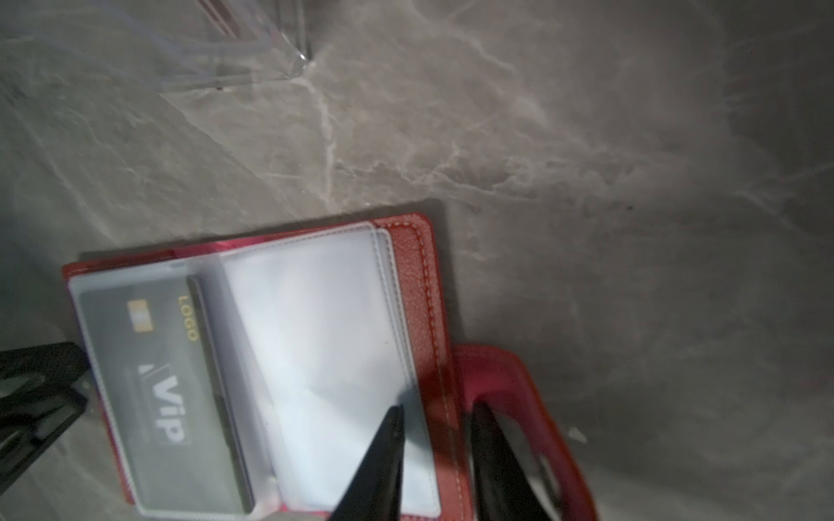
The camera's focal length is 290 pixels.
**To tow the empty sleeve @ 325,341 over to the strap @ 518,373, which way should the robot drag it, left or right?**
Right.

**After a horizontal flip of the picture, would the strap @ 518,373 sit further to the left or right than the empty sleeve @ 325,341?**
Left.

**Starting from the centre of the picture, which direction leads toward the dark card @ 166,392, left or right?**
Left.

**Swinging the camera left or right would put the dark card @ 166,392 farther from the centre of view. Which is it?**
Right.

